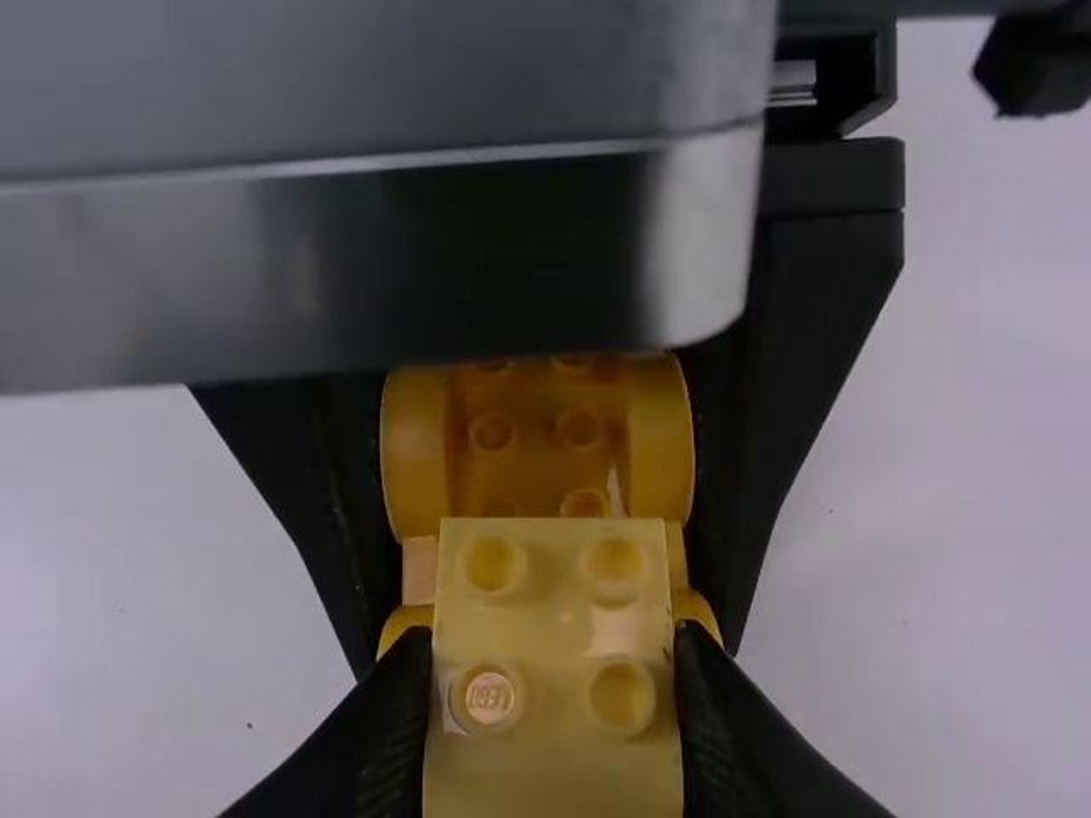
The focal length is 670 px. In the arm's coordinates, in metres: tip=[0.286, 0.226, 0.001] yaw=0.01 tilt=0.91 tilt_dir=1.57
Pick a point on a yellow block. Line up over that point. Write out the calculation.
Yellow block: at (554, 648)
Going straight down, the gripper lands at: (552, 661)
Gap right in the picture ≈ 0.000 m
Gap up in the picture ≈ 0.001 m
Picture right, in the arm's axes = (cos(yaw), sin(yaw)) = (cos(0.01), sin(0.01)) = (1.000, 0.010)
Picture up, in the arm's axes = (-sin(yaw), cos(yaw)) = (-0.010, 1.000)
Move = gap right · picture right + gap up · picture up = 0.000 · (1.000, 0.010) + 0.001 · (-0.010, 1.000) = (0.000, 0.001) m
Target = tip + move = (0.286, 0.226) + (0.000, 0.001) = (0.286, 0.227) m
Distance to move = √(0.000² + 0.001²) = 0.001 m
Already lined up (within 0.02 m)? 0.001 < 0.02, so yes
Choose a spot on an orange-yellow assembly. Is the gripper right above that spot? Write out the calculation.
Orange-yellow assembly: at (531, 432)
Going straight down, the gripper lands at: (552, 661)
Gap right in the picture ≈ -0.004 m
Gap up in the picture ≈ 0.035 m
Picture right, in the arm's axes = (cos(yaw), sin(yaw)) = (cos(0.01), sin(0.01)) = (1.000, 0.010)
Picture up, in the arm's axes = (-sin(yaw), cos(yaw)) = (-0.010, 1.000)
Move = gap right · picture right + gap up · picture up = -0.004 · (1.000, 0.010) + 0.035 · (-0.010, 1.000) = (-0.004, 0.035) m
Target = tip + move = (0.286, 0.226) + (-0.004, 0.035) = (0.282, 0.261) m
Distance to move = √((-0.004)² + 0.035²) = 0.035 m
Lined up (within 0.02 m)? 0.035 ≥ 0.02, so no
